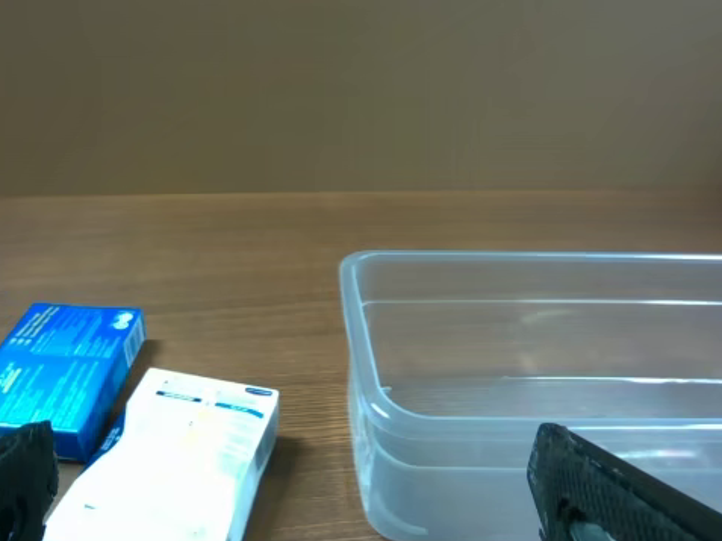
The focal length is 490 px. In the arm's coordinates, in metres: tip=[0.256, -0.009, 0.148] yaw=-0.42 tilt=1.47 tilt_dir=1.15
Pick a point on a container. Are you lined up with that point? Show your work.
Container: pixel (616, 346)
Going straight down, the gripper lands: below the picture
Gap right in the picture: about 0.223 m
Gap up in the picture: about 0.196 m
Picture right, in the arm's axes = (cos(yaw), sin(yaw)) = (cos(-0.42), sin(-0.42)) = (0.913, -0.408)
Picture up, in the arm's axes = (-sin(yaw), cos(yaw)) = (0.408, 0.913)
Move = gap right * picture right + gap up * picture up = 0.223 * (0.913, -0.408) + 0.196 * (0.408, 0.913) = (0.284, 0.088) m
Target = tip + move = (0.256, -0.009) + (0.284, 0.088) = (0.540, 0.079) m
Distance to move = sqrt(0.284^2 + 0.088^2) = 0.297 m
Lined up (within 0.02 m)? 0.297 >= 0.02, so no
